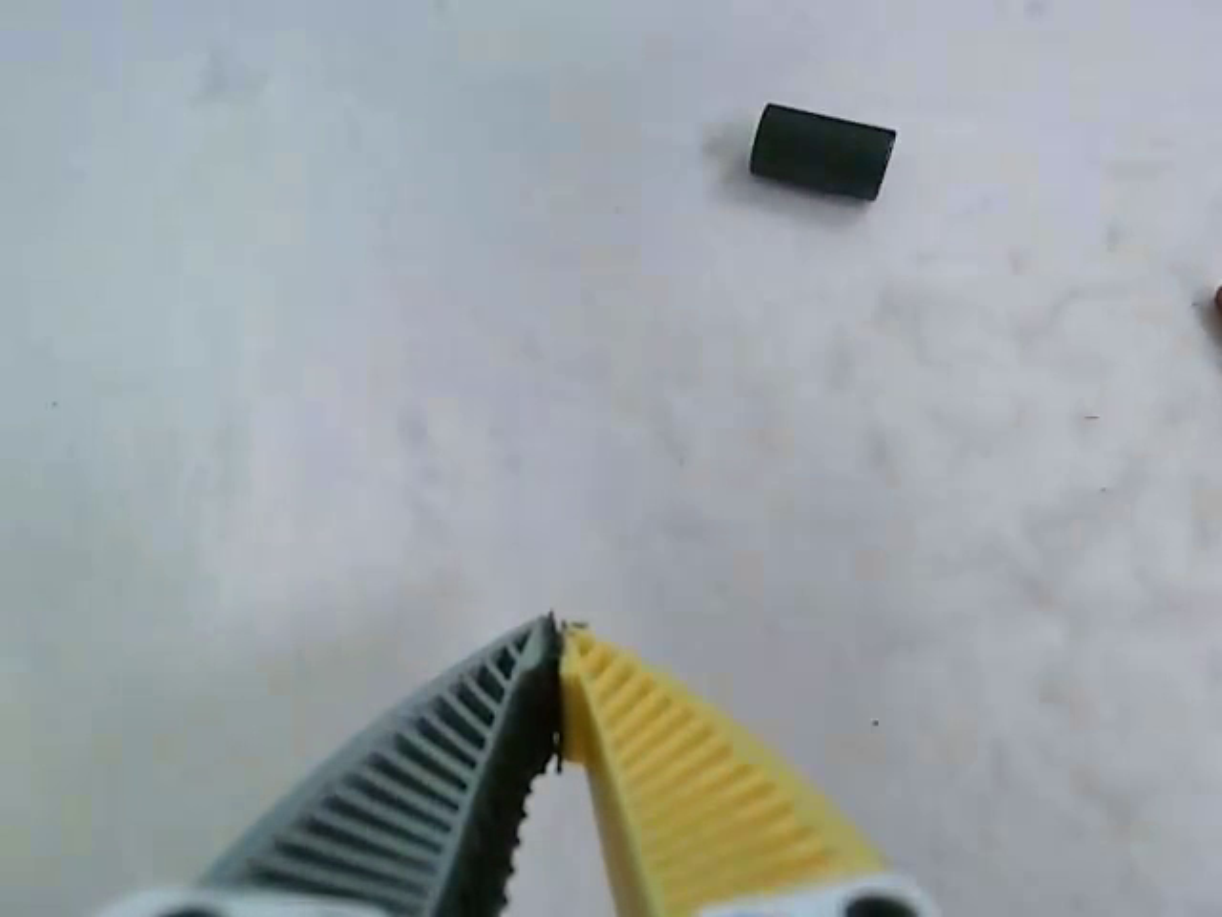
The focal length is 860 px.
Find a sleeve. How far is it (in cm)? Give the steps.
Pixel: (823, 149)
Edges: (752, 139), (887, 168)
Apparent span = √((887 − 752)² + (168 − 139)²) = 138 px
True span ≈ 3.3 cm
Distance = focal length × true span / apparent span = 860 × 3.3 / 138 = 20.6 cm
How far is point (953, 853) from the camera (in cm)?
15.4
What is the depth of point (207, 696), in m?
0.170
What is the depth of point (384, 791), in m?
0.088
